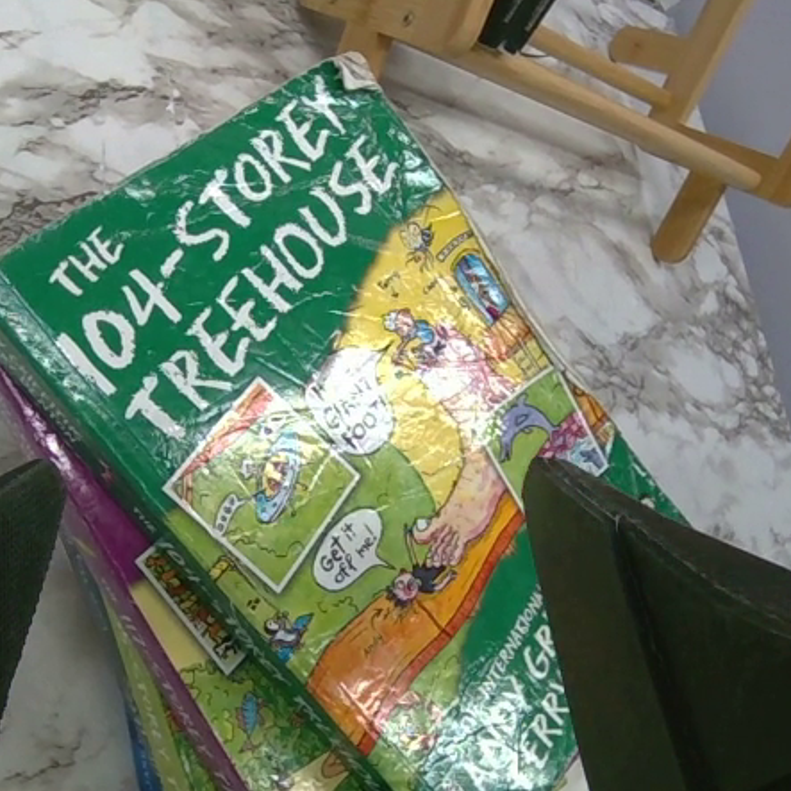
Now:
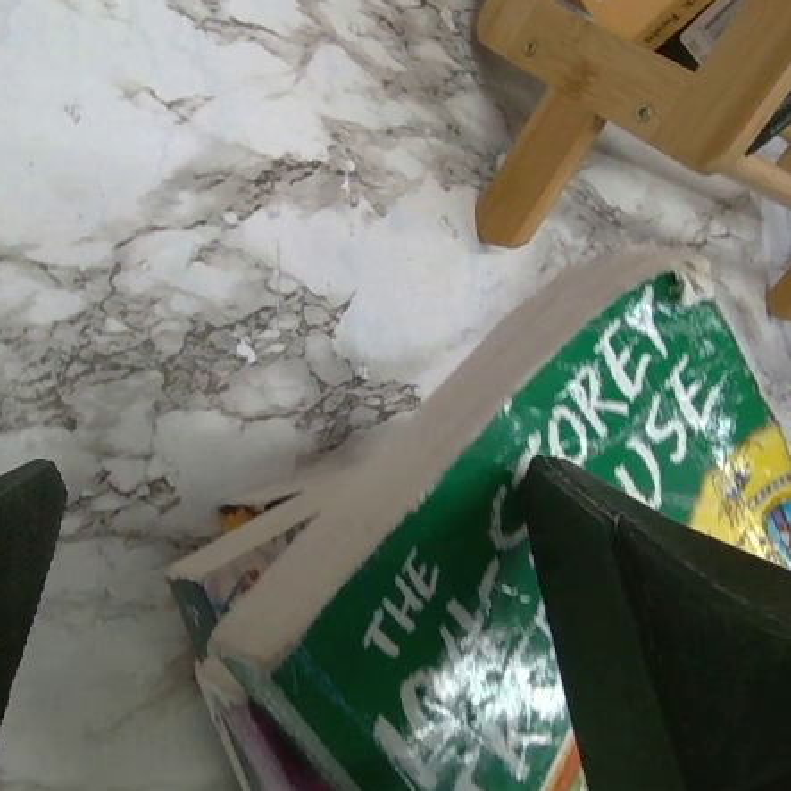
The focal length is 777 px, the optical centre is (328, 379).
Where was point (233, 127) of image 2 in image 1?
[59, 55]
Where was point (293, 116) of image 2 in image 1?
[118, 52]
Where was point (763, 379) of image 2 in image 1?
[652, 315]
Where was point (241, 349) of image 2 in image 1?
hidden
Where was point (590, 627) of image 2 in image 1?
on the gripper
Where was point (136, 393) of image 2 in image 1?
out of view
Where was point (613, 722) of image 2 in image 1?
on the gripper
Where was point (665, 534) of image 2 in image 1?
on the gripper
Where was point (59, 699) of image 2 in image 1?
out of view
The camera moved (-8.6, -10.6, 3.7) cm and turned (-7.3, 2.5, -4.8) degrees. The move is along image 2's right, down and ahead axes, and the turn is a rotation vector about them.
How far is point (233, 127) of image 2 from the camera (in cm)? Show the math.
Match in image 1: (59, 55)
Lens distortion: small
Corrected for the turn = (59, 55) rotated by (7.3, -2.5, 4.8) degrees = (36, -100)
Disparity in y = -100 - 127 = -227 px
Pixels from centre = -100 - 379 = -479 px
Depth = (focal length × move down - pixels from centre × move ahead) / disparity = (777 × (-10.6) - (-479) × 3.7) / (-227) = (-8236.2 - (-1772.3)) / (-227) = -6463.9 / (-227) = 28.5 cm
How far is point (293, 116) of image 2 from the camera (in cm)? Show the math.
Match in image 1: (118, 52)
Lens distortion: small
Corrected for the turn = (118, 52) rotated by (7.3, -2.5, 4.8) degrees = (100, -97)
Disparity in y = -97 - 116 = -213 px
Pixels from centre = -97 - 379 = -476 px
Depth = (focal length × move down - pixels from centre × move ahead) / disparity = (777 × (-10.6) - (-476) × 3.7) / (-213) = (-8236.2 - (-1761.2)) / (-213) = -6475 / (-213) = 30.4 cm
